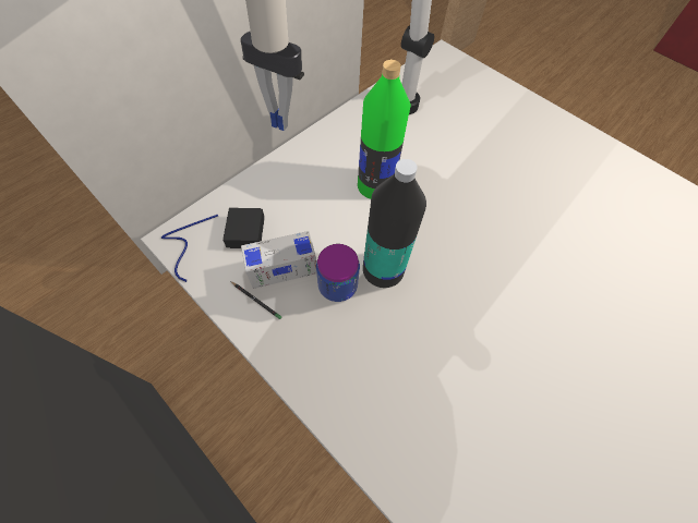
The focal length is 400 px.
1. Taking 0.34 m as the threshold, is the jar at 337,272 beyond it from the camera?
Yes
2. What's the distance from my viewpoint to the bottle at 382,129? I need it in metres. Roughly is fine. Tell me briefly.
0.73 m from the camera.
3. So how much further back is the spot at 292,517 than the spot at 351,294, then? I need it in metres. Roughly is fine. Tell me briefly.
By about 0.37 m.
4. Depth estimate for the box at 279,259, please. I need it in metres. Roughly is fine. Tell me briefly.
Estimated at 0.75 m.
